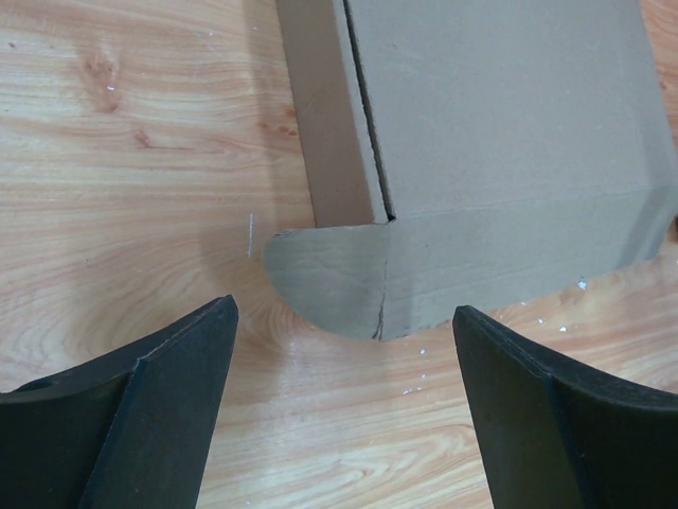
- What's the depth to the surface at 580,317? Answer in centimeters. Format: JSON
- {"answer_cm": 32.2}
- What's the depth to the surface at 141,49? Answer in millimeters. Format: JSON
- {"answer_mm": 196}
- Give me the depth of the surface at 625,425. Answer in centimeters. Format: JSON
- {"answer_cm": 5.7}
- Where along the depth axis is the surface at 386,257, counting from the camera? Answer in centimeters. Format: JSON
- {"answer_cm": 17.8}
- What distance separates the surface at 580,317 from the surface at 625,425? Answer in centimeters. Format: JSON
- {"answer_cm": 30.3}
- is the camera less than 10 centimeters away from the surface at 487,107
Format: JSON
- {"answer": false}
